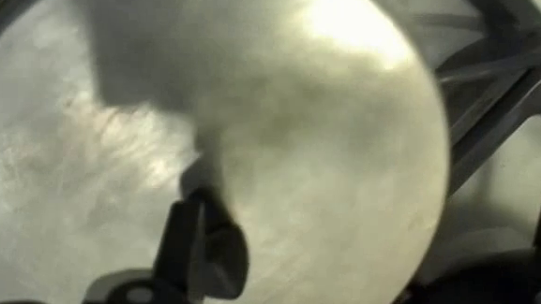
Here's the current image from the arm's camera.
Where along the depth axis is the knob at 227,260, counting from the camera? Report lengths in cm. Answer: 18.1 centimetres
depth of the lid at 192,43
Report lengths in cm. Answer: 18.5 centimetres
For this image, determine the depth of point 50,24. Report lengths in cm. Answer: 17.7 centimetres
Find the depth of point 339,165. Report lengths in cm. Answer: 20.3 centimetres
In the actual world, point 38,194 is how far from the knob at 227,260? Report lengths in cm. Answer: 5.8 centimetres
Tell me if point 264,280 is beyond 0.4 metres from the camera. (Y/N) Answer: N
